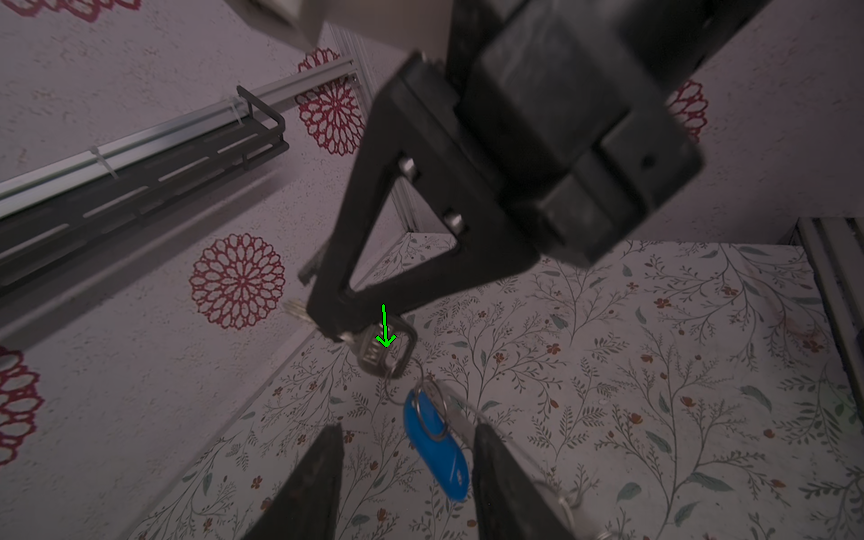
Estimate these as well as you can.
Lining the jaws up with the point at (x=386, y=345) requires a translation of 0.7 centimeters left and 0.9 centimeters up.
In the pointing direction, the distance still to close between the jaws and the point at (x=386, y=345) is 3.2 centimeters.
